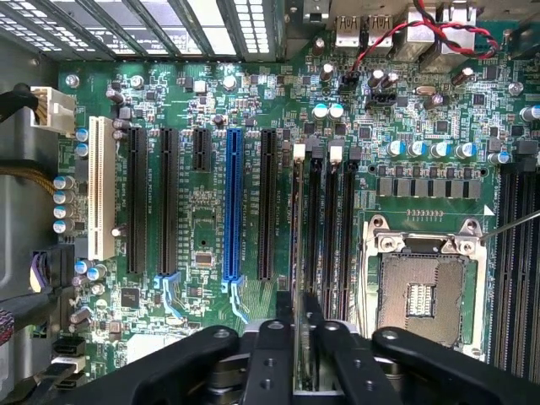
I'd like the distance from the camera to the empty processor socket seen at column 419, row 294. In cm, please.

20.2 cm

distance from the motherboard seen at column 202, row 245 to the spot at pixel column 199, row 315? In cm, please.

4.5 cm

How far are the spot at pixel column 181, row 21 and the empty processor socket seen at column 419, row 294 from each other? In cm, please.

20.1 cm

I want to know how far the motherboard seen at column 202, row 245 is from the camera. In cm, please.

20.9 cm

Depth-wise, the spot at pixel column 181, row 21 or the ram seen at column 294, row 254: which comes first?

the spot at pixel column 181, row 21

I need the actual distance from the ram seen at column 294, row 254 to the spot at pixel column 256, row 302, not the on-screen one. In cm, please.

3.9 cm

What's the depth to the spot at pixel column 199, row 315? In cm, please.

21.1 cm

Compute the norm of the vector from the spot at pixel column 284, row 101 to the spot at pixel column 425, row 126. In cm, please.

8.6 cm

